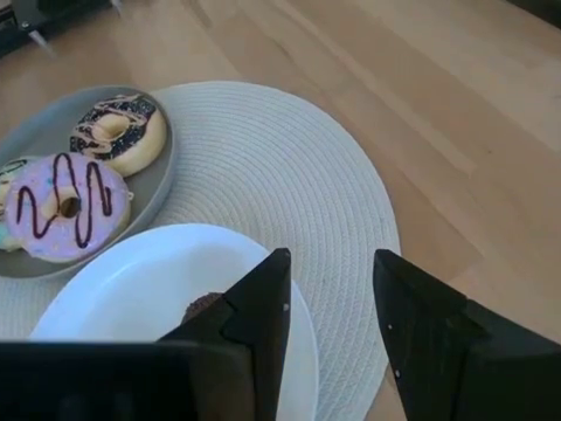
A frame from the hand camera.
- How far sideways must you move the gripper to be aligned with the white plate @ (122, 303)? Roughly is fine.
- Left by 14 centimetres.
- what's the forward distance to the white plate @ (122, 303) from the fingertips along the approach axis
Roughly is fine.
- 13 centimetres.
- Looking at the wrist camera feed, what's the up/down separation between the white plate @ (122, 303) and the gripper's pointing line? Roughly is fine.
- Down by 10 centimetres.
